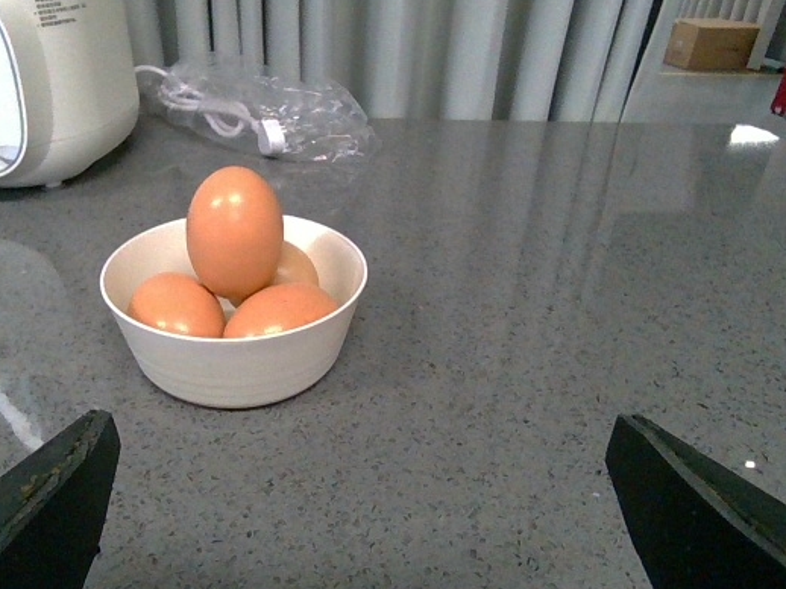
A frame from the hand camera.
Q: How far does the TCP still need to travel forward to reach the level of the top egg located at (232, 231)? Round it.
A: About 15 cm
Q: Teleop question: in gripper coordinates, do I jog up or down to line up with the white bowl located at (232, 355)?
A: Down
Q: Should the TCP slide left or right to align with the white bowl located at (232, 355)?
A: Left
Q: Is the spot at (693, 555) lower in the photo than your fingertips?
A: Yep
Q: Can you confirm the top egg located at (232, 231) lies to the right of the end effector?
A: Nope
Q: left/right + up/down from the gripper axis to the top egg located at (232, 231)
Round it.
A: Left by 4 cm / down by 3 cm
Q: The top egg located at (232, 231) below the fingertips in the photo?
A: Nope
